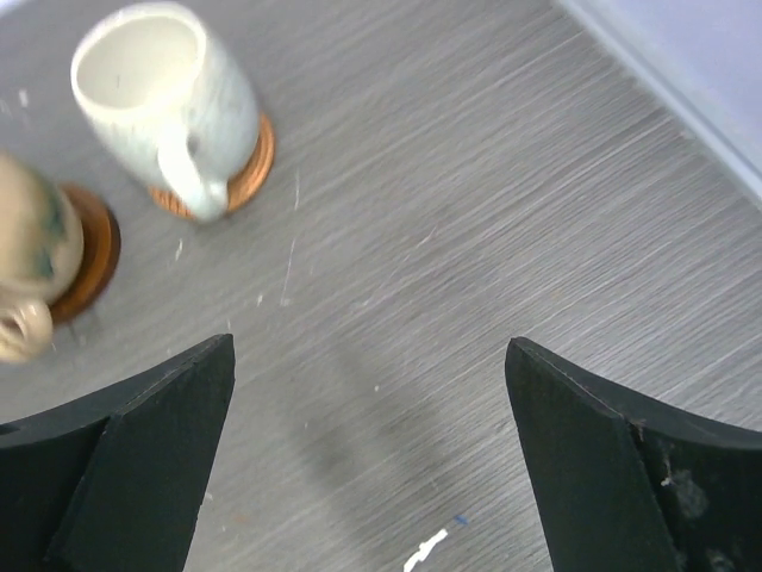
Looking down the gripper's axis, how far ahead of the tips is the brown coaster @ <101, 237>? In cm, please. Approximately 15.2 cm.
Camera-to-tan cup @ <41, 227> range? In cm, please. I'd estimate 26.6 cm.
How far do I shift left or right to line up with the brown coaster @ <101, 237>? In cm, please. It comes to 18.7 cm to the left.
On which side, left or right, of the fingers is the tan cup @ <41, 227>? It's left for the tan cup @ <41, 227>.
